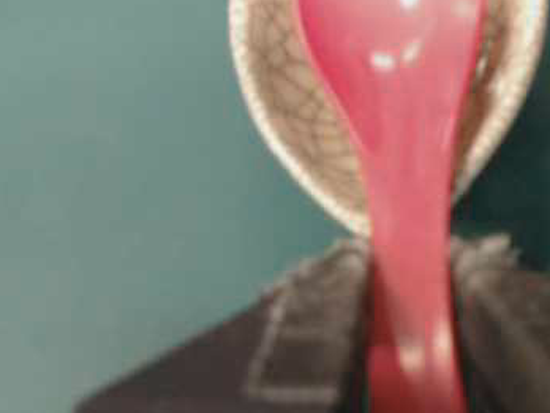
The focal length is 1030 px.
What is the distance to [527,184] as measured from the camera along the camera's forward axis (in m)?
0.20

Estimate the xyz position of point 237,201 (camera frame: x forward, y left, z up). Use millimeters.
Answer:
(215, 8, 1)

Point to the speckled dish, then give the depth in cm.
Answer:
(263,48), 20.6 cm

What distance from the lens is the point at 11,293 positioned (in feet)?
0.71

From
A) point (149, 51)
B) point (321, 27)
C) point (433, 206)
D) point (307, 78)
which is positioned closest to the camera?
point (433, 206)

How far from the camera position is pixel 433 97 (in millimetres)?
179

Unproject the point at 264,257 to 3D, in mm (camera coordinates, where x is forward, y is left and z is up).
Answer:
(208, 2, -10)

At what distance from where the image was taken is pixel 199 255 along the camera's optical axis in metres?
0.21

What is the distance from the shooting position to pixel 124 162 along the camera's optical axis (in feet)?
0.74

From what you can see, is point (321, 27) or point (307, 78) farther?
point (307, 78)

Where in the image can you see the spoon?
(397, 48)

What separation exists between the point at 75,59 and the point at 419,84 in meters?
0.10

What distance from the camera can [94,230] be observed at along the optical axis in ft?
0.72

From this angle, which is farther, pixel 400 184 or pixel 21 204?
pixel 21 204

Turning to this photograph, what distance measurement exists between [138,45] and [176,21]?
0.034 feet

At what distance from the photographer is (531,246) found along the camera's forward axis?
197 millimetres

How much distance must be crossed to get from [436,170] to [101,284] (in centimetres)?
7.7

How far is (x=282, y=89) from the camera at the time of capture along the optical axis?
0.670 feet

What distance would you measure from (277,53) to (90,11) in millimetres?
61
